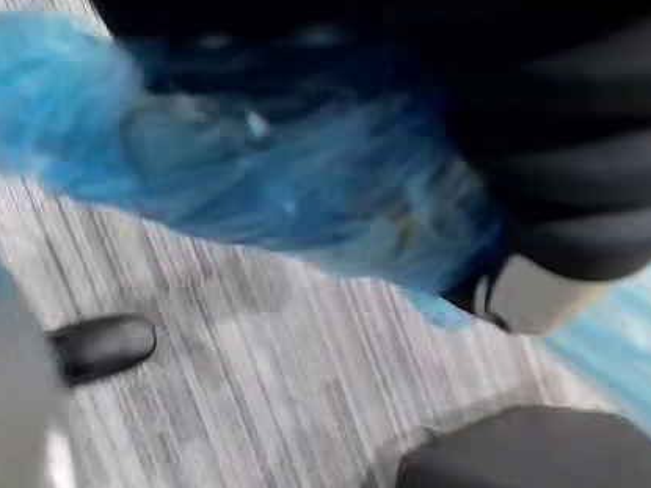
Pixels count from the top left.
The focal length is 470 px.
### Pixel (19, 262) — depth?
20.9 in.

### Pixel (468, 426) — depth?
25.9 in.

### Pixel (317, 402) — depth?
23.9 in.

